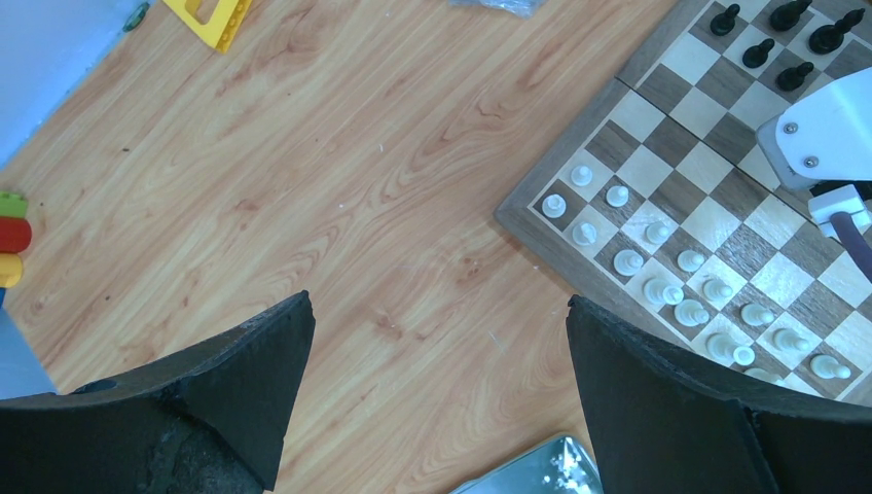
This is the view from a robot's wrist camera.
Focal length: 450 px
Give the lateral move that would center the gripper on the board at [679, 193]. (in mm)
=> Right 176 mm
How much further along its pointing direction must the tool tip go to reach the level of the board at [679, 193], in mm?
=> Approx. 161 mm
